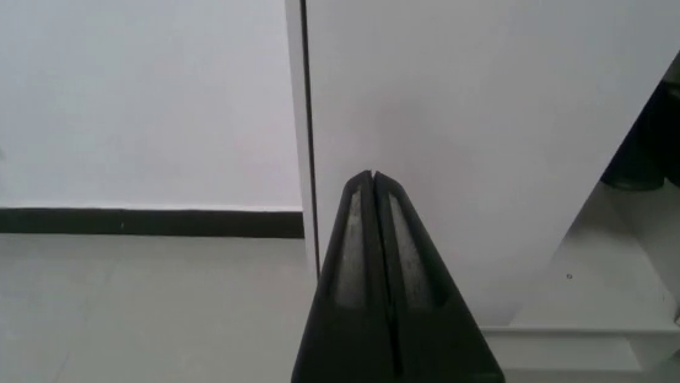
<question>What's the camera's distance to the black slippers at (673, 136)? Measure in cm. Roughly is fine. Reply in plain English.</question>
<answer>The depth of the black slippers at (673, 136) is 48 centimeters.</answer>
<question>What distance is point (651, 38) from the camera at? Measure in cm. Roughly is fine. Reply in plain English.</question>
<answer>In camera coordinates, point (651, 38) has a depth of 27 centimeters.</answer>
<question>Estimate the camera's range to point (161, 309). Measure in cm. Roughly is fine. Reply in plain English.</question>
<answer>The distance from the camera to point (161, 309) comes out to 75 centimeters.</answer>
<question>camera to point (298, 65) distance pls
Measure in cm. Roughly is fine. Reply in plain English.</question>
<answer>Relative to the camera, point (298, 65) sits at a depth of 28 centimeters.</answer>
